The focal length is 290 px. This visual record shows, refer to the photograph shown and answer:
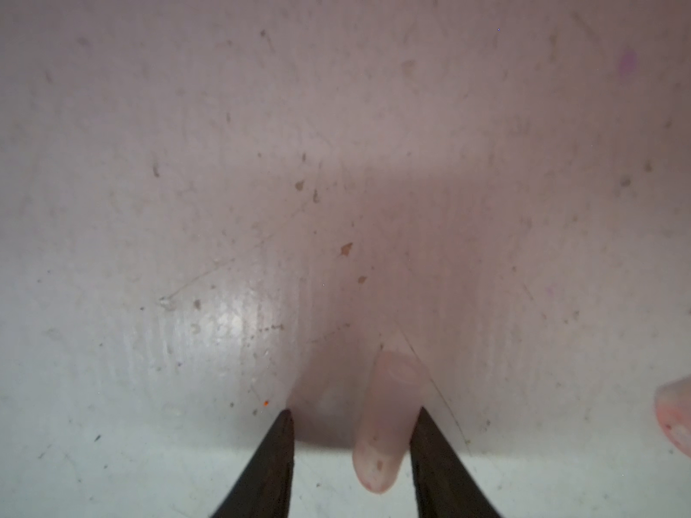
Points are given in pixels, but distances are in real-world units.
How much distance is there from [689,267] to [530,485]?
0.271 feet

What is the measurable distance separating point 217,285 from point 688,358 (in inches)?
5.65

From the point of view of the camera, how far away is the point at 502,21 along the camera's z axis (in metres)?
0.066

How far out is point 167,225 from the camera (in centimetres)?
7.9

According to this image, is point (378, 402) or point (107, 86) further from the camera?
point (378, 402)

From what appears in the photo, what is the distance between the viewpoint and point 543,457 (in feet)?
0.326

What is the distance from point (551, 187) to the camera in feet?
0.249

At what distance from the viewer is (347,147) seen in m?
0.074

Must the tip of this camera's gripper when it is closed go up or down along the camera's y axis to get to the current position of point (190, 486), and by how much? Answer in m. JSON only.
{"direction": "down", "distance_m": 0.027}

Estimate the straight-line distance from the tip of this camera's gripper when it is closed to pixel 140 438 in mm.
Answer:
70

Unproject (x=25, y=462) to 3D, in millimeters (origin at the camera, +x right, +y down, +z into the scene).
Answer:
(-112, 67, 102)

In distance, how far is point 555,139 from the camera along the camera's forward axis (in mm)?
73

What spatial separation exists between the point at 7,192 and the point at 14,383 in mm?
58

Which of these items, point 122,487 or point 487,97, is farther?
point 122,487

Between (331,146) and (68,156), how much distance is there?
0.067m

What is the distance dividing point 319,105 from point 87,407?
4.51 inches

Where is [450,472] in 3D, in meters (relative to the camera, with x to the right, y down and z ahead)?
(0.024, 0.045, 0.066)

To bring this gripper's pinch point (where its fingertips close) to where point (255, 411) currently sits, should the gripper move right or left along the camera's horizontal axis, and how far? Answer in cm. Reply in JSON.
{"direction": "left", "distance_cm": 2.9}

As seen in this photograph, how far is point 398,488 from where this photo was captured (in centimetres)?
10.4

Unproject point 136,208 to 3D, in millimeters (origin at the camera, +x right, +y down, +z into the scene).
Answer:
(-56, -13, 78)

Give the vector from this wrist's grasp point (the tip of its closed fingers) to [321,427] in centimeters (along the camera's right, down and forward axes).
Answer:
(-0.8, 0.3, 0.4)

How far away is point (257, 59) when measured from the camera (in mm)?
69

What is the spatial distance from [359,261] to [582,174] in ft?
0.204

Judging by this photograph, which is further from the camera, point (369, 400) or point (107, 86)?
point (369, 400)

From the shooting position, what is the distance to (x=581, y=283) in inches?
3.26
